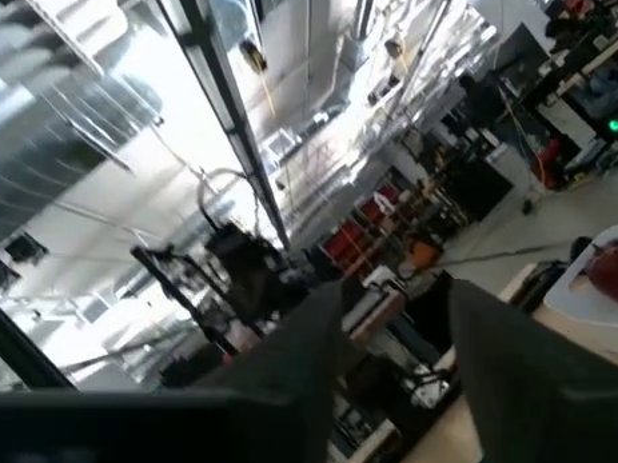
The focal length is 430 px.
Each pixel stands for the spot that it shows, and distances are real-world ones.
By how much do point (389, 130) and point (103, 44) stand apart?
335.6 centimetres

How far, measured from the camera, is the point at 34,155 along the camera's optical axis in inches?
94.73

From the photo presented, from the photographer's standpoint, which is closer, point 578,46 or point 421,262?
point 578,46

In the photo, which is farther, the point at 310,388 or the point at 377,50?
the point at 377,50

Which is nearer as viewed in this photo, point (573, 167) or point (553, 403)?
point (553, 403)

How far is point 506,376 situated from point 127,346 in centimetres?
525.3

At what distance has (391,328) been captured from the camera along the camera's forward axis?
2.169 m

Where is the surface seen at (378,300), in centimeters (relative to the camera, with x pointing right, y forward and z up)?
(36.5, 222.3, -35.9)

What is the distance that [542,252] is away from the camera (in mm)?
3324

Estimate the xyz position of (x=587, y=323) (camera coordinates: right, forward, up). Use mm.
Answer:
(314, 456, -104)

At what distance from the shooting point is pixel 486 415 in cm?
8.1

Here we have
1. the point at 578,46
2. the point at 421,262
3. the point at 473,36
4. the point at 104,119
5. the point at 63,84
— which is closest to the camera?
the point at 63,84

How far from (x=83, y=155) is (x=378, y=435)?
2487 mm

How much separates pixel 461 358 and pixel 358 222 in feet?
17.262

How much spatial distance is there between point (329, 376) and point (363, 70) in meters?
5.070

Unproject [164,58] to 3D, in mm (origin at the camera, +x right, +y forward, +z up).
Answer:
(-831, 2599, 1012)

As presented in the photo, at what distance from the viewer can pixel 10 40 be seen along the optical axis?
6.563ft

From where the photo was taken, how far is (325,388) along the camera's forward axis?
0.236 feet

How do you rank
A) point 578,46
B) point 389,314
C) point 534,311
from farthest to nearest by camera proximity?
point 578,46 → point 389,314 → point 534,311

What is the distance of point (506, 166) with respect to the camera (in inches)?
193.12

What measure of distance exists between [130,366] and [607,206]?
4759mm

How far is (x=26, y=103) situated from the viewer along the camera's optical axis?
216.8 cm

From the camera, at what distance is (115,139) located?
2678 mm
